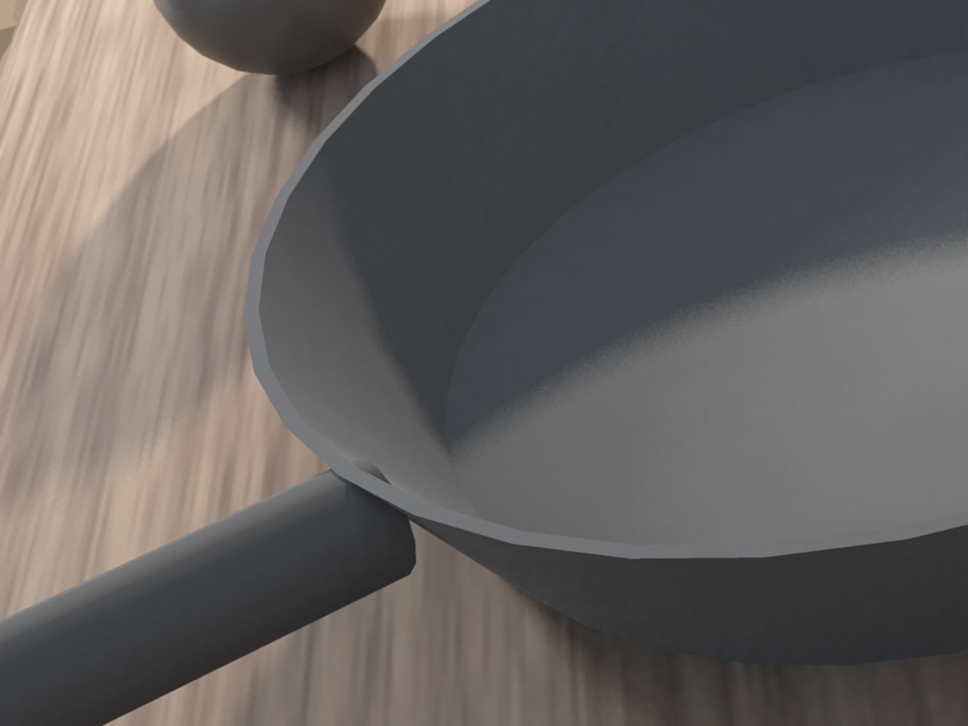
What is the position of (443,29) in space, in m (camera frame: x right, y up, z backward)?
(-0.009, 0.072, -0.528)

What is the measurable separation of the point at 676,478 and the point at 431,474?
0.151 ft

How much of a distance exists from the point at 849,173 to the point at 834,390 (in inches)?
2.95

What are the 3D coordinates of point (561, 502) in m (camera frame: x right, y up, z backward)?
(0.014, -0.026, -0.447)

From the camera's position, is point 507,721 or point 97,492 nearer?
point 507,721

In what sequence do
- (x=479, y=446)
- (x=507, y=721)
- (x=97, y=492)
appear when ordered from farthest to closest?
(x=97, y=492), (x=479, y=446), (x=507, y=721)

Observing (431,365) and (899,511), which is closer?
(899,511)

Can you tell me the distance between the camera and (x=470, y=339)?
50.1 cm

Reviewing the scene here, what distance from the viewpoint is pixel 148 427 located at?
519 mm

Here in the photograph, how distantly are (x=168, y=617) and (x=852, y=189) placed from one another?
191 mm

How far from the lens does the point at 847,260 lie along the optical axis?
1.585ft

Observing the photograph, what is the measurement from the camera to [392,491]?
15.52 inches

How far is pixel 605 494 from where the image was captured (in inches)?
17.53

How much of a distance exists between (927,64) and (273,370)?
0.595 ft

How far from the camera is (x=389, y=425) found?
0.458 m

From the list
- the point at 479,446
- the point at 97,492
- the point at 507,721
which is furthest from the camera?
the point at 97,492

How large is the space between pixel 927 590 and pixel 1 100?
1.285 feet

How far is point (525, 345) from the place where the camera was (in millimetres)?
493

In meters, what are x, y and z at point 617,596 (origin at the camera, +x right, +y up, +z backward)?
(0.021, -0.037, -0.386)

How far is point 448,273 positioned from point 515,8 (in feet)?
0.218

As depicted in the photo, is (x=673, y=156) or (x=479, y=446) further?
(x=673, y=156)

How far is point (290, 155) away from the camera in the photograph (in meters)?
0.602

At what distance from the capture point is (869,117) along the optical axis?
0.525 m
